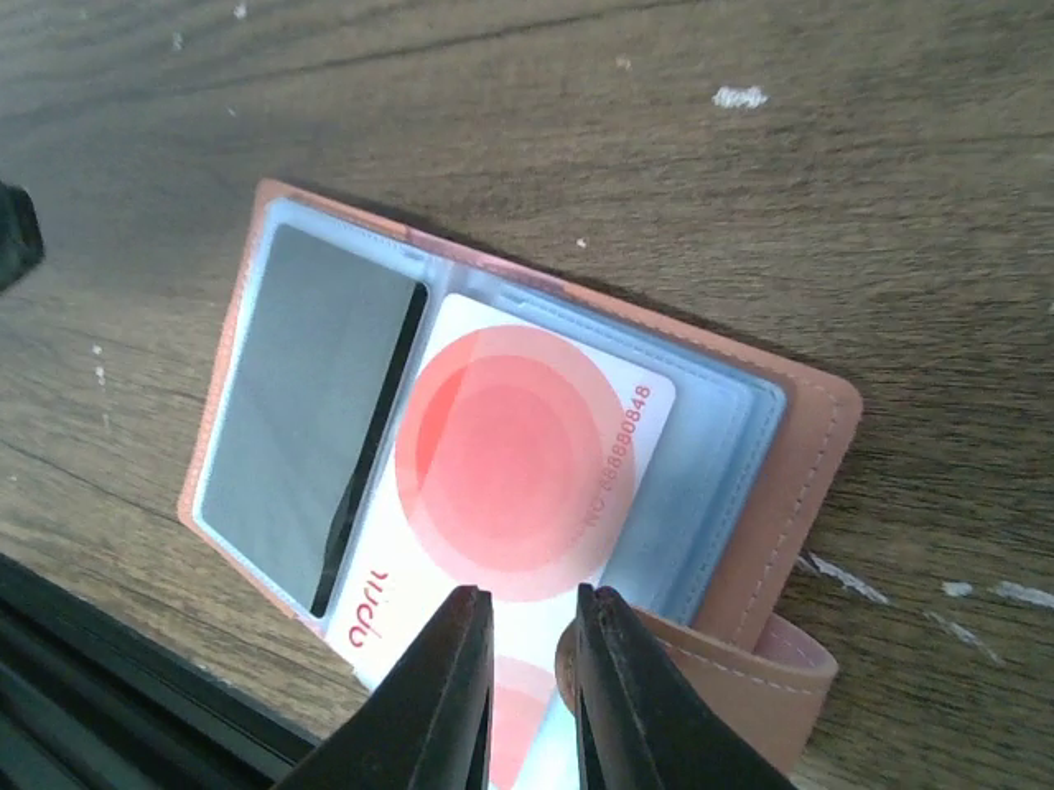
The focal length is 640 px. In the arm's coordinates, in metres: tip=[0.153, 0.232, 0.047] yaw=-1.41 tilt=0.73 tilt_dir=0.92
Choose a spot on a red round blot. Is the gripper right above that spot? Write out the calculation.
Red round blot: pixel (499, 445)
Spot straight below the gripper: (605, 593)
Gap right in the picture ≈ -0.022 m
Gap up in the picture ≈ 0.027 m
Picture right, in the arm's axes = (cos(yaw), sin(yaw)) = (cos(-1.41), sin(-1.41)) = (0.160, -0.987)
Picture up, in the arm's axes = (-sin(yaw), cos(yaw)) = (0.987, 0.160)
Move = gap right × picture right + gap up × picture up = -0.022 × (0.160, -0.987) + 0.027 × (0.987, 0.160) = (0.023, 0.026) m
New position = tip + move = (0.153, 0.232) + (0.023, 0.026) = (0.176, 0.258) m
Distance to move = √(0.023² + 0.026²) = 0.035 m
Lined up (within 0.02 m)? 0.035 ≥ 0.02, so no
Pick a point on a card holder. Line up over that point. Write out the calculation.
Card holder: pixel (317, 478)
Spot straight below the gripper: (605, 593)
Gap right in the picture ≈ -0.075 m
Gap up in the picture ≈ 0.018 m
Picture right, in the arm's axes = (cos(yaw), sin(yaw)) = (cos(-1.41), sin(-1.41)) = (0.160, -0.987)
Picture up, in the arm's axes = (-sin(yaw), cos(yaw)) = (0.987, 0.160)
Move = gap right × picture right + gap up × picture up = -0.075 × (0.160, -0.987) + 0.018 × (0.987, 0.160) = (0.006, 0.077) m
New position = tip + move = (0.153, 0.232) + (0.006, 0.077) = (0.159, 0.309) m
Distance to move = √(0.006² + 0.077²) = 0.077 m
Lined up before moving (within 0.02 m)? 0.077 ≥ 0.02, so no
